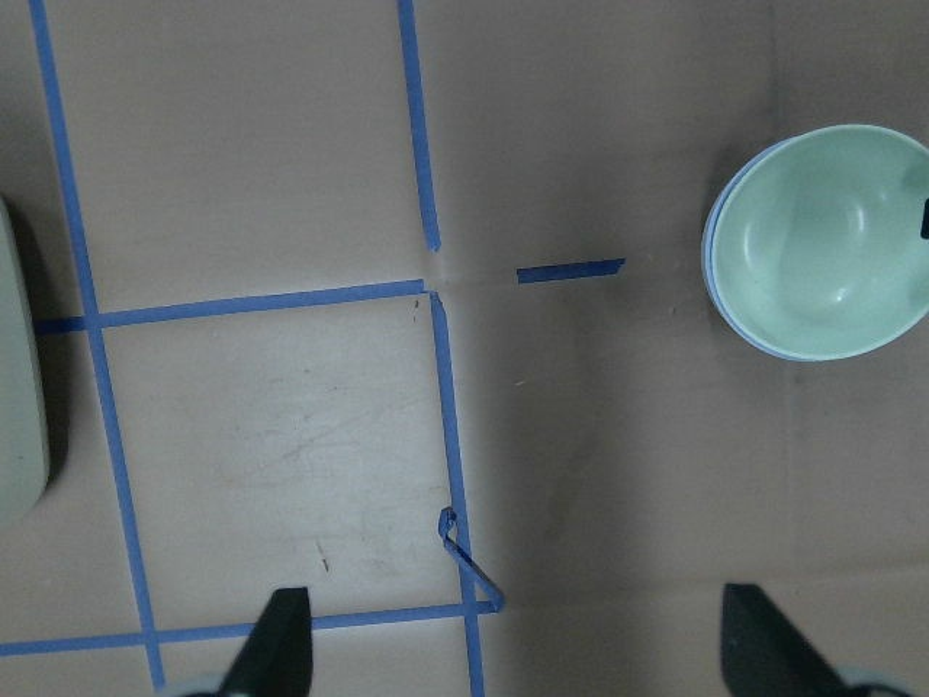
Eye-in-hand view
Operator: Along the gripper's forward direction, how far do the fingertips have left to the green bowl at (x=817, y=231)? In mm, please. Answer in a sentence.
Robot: Counting only the direction the gripper points, the green bowl at (x=817, y=231) is ahead of the jaw tips by 287 millimeters.
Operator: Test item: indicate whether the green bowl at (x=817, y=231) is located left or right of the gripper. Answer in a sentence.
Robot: The green bowl at (x=817, y=231) is positioned to the gripper's right.
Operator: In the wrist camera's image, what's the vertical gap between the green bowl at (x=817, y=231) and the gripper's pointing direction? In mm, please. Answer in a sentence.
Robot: In the wrist view, the vertical jog that puts the tool tip in line with the green bowl at (x=817, y=231) is 103 millimeters up.
